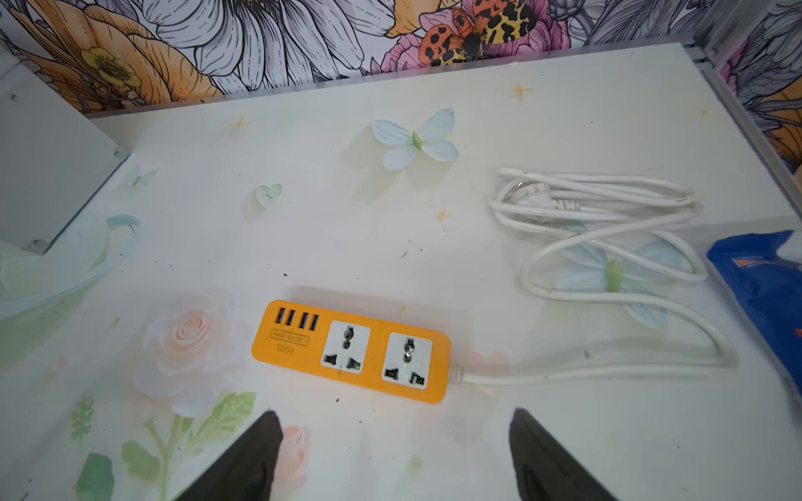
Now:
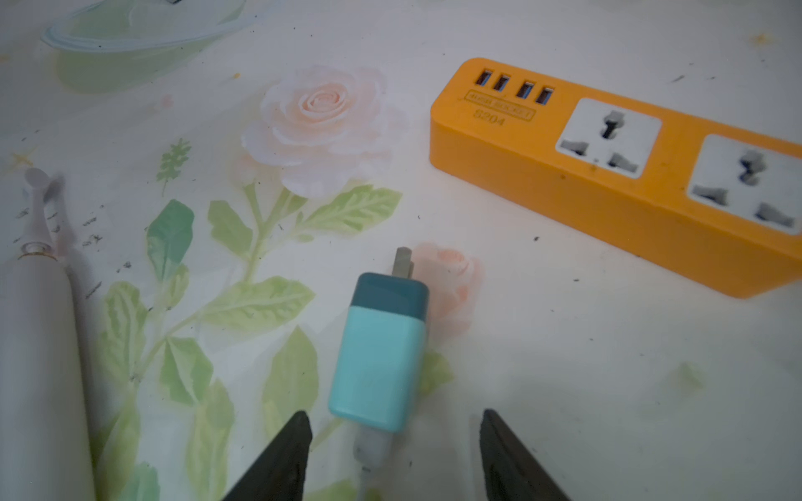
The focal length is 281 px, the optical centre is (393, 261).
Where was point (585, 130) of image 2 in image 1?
[335, 345]
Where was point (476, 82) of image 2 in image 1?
[276, 320]
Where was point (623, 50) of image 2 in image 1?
[375, 237]
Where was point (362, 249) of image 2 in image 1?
hidden
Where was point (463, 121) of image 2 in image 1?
[271, 356]
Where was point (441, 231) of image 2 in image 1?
[283, 414]
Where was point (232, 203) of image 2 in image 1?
[138, 440]
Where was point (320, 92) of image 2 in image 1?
[187, 320]
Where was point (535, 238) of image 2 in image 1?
[337, 400]
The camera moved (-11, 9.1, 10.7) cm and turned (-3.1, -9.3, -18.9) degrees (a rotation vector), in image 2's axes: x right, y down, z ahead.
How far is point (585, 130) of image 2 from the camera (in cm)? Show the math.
In image 1: (335, 345)
Lens distortion: small, but non-square pixels can throw off triangulation
Estimated depth ≈ 12.3 cm
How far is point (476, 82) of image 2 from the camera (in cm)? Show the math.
In image 1: (276, 320)
Lens distortion: small, but non-square pixels can throw off triangulation
Estimated depth ≈ 14.5 cm
